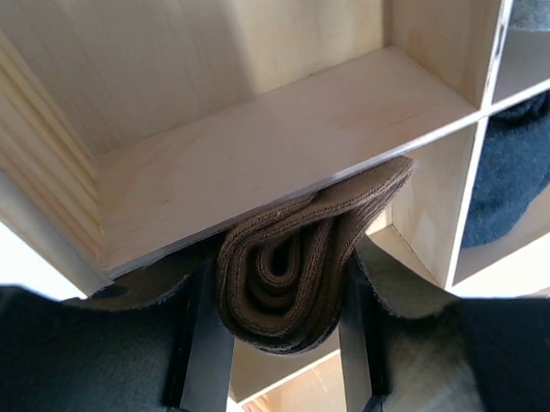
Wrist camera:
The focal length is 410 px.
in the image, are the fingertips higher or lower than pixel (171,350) Higher.
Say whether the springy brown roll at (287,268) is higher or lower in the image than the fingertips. Lower.
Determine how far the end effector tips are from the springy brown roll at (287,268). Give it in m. About 0.041 m.
